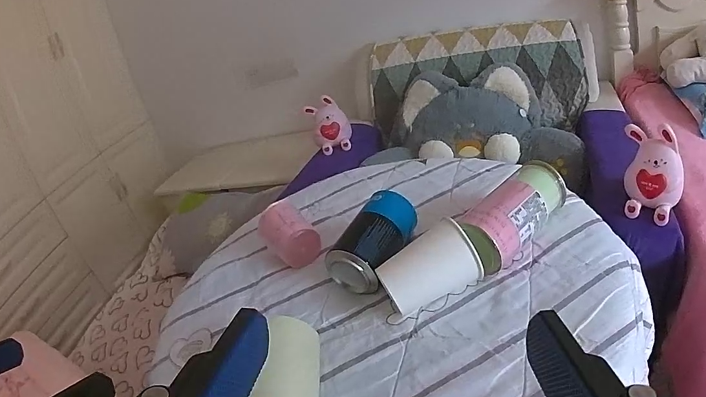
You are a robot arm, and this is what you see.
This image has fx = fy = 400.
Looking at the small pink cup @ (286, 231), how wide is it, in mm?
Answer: 57 mm
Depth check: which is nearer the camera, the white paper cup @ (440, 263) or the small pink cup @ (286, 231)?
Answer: the white paper cup
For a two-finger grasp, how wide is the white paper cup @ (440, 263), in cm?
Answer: 6.0 cm
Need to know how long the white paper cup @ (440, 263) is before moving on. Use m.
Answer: 0.090 m
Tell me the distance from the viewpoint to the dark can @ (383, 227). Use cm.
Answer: 43.5 cm
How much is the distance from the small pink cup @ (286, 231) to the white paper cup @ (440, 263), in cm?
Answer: 20.9 cm
